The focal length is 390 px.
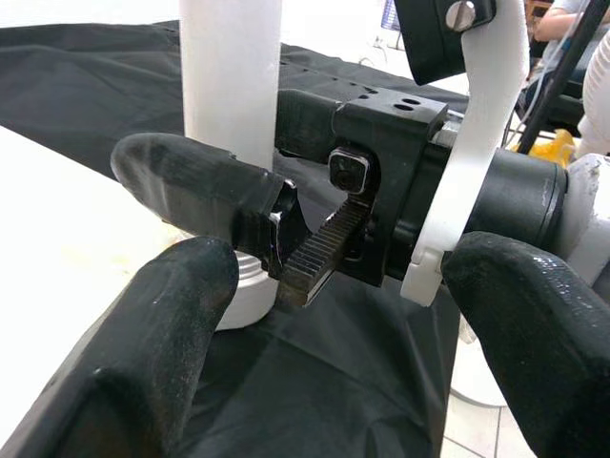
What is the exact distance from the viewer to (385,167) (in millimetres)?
110

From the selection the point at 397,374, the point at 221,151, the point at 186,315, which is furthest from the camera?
the point at 397,374

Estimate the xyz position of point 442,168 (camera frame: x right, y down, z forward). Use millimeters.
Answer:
(37, -17, 106)

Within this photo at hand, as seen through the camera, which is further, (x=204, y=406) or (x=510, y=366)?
(x=204, y=406)

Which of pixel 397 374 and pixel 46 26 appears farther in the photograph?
pixel 46 26

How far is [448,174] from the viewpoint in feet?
0.321

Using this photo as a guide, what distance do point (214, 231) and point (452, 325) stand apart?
0.567 ft

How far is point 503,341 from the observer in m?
0.077

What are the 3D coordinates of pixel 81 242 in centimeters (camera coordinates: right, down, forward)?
(-12.5, 0.7, 20.8)

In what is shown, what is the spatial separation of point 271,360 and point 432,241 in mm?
117

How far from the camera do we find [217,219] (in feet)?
0.333

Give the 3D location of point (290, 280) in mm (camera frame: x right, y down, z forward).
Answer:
(-5, 13, 98)

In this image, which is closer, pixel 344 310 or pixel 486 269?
pixel 486 269

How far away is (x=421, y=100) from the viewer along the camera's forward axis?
0.129 m

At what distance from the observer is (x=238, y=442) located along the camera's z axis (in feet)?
0.502

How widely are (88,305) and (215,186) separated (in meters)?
0.122

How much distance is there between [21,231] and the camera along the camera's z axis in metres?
0.207

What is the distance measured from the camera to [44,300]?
17.7 cm

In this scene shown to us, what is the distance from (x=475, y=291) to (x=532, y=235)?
0.036 metres

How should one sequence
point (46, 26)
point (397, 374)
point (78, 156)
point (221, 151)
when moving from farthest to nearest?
point (46, 26) → point (78, 156) → point (397, 374) → point (221, 151)

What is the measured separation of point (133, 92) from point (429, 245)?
393 millimetres

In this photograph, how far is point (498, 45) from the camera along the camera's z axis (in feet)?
0.275

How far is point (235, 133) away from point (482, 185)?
0.284 ft
